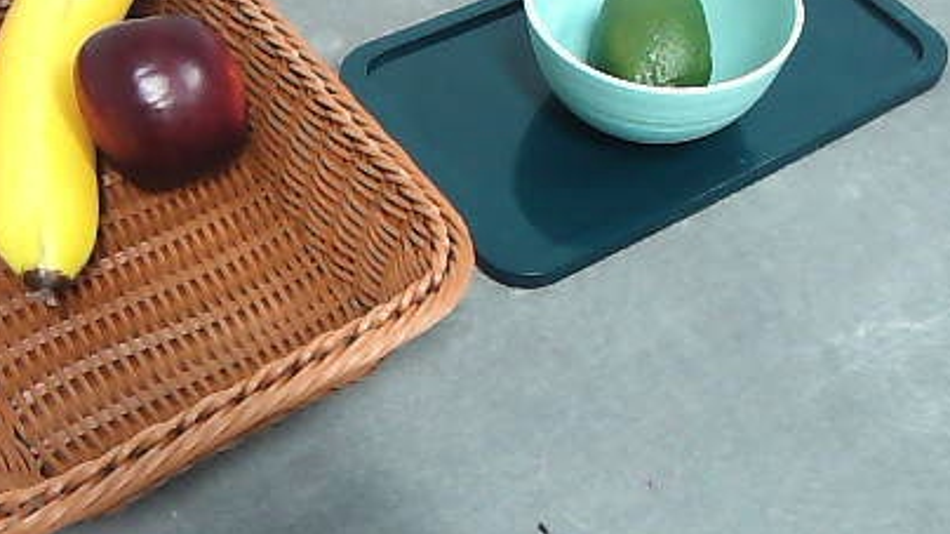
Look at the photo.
**If you cut the picture in two and binned the half with the banana, which half, right or left, did you bin?**
Left

**Which way should the dark maroon fruit at column 165, row 92 slide to get closer to the centre of the photo, right or left?**
Right

**Drag the dark maroon fruit at column 165, row 92 horizontally toward the nearest side edge of the frame. Which of its sides is at the front, right or left?**
Left

